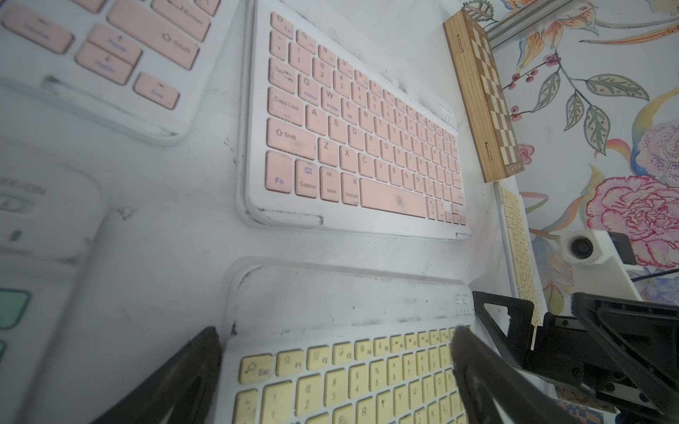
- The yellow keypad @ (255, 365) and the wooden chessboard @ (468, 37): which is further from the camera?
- It would be the wooden chessboard.
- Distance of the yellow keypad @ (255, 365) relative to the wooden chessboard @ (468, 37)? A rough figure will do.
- Estimated: 17 in.
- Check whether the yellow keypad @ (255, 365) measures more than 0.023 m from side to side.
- No
